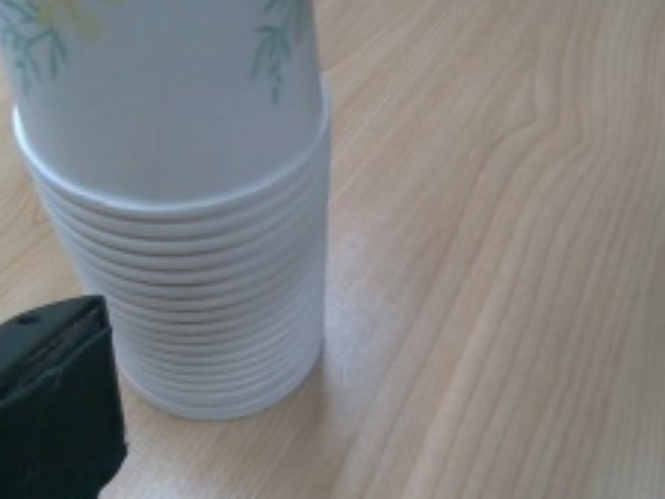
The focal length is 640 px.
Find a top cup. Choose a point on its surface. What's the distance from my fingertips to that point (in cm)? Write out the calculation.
Where the fingertips would meet: at (438, 342), depth: about 11.2 cm
Top cup: at (161, 66), depth: about 11.1 cm
Forward = object depth - fingertip depth = 11.1 - 11.2 = -0.1 cm
Right of the fingertips: about -4.8 cm
Down from the fingertips: about -4.8 cm
Distance = sqrt(forward^2 + right^2 + down^2) = sqrt((-0.1)^2 + (-4.8)^2 + (-4.8)^2) = 6.8 cm
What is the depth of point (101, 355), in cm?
8.2
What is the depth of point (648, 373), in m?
0.239
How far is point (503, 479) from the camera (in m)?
0.209
